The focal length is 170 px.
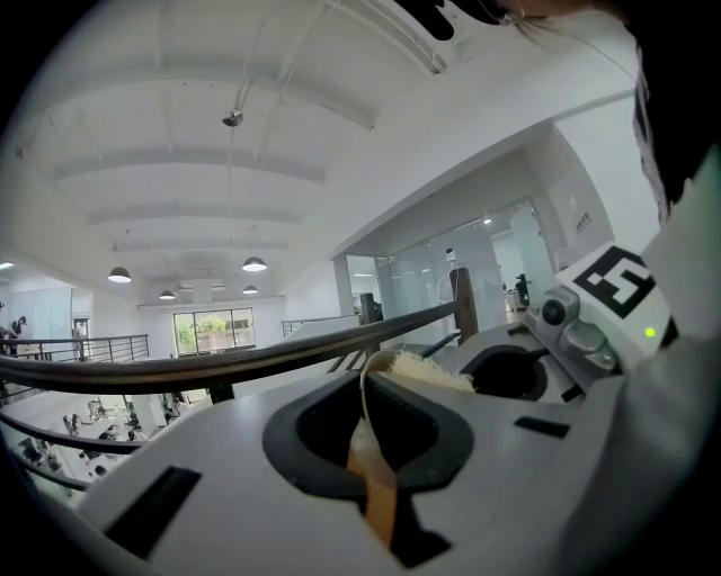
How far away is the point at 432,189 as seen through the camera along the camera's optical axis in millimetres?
1616

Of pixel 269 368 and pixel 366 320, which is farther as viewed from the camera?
pixel 366 320

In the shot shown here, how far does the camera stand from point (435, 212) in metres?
3.19

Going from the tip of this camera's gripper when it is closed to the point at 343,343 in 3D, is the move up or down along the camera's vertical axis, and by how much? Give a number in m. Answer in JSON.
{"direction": "down", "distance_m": 0.137}

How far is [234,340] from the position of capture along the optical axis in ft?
18.45

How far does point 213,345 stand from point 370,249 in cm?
696.9

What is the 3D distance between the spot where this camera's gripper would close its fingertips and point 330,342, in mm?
447

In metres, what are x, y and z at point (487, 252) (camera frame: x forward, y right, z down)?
(2.703, 2.415, -0.657)

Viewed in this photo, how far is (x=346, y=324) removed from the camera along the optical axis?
2464 mm

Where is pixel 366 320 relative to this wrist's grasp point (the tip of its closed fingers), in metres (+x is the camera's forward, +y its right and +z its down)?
(2.437, 0.119, 0.445)

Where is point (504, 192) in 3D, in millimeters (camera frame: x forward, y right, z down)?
(2235, 2599, -1693)

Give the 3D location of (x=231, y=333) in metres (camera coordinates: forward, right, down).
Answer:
(5.645, -4.981, 1.819)

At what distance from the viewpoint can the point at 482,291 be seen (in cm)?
282.9

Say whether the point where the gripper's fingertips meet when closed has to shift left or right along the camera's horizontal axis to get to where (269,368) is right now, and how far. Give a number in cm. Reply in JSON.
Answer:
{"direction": "left", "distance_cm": 24.8}

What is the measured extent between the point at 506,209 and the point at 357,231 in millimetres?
2742

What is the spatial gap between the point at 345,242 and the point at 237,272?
17.843 feet

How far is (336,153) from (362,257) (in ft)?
8.37

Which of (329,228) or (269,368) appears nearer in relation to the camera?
(269,368)

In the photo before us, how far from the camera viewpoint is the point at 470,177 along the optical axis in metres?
2.38

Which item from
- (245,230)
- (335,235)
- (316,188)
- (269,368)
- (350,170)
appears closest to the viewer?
(269,368)

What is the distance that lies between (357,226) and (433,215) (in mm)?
1889

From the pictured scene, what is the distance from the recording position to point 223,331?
5.51 m

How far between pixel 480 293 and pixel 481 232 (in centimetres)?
117.4

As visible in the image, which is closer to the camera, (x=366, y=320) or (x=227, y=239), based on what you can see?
(x=366, y=320)

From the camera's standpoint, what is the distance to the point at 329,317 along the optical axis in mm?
3923

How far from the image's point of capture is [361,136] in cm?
221.8

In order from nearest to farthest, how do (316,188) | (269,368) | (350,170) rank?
(269,368)
(350,170)
(316,188)
